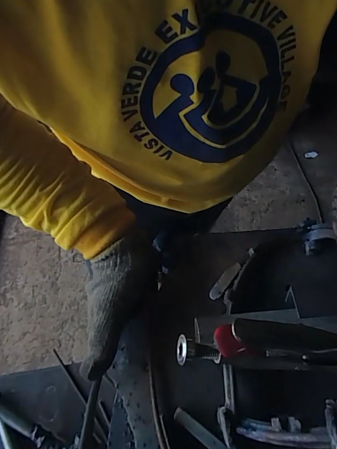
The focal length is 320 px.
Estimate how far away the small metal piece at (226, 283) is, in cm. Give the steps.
Opposite edges: (238, 262), (211, 299)
True size ≈ 4.9 cm
Size in pixels = √((238 - 211)² + (299 - 262)²) = 46 px
Depth = focal length · true size / size in pixels = 320 · 4.9 / 46 = 34.1 cm
